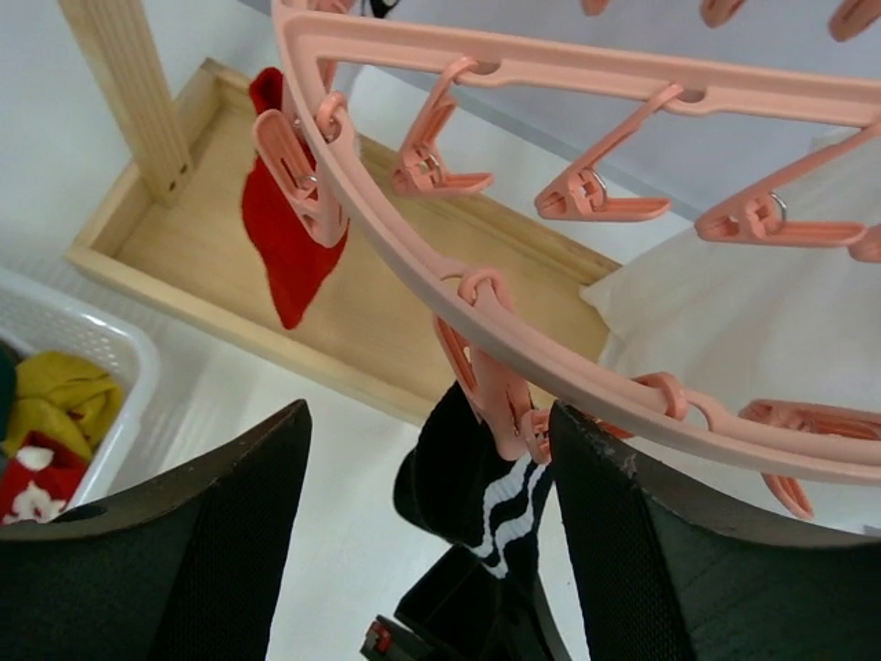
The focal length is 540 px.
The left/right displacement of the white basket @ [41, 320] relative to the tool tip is 30 cm to the left.
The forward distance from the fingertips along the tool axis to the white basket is 19 cm.
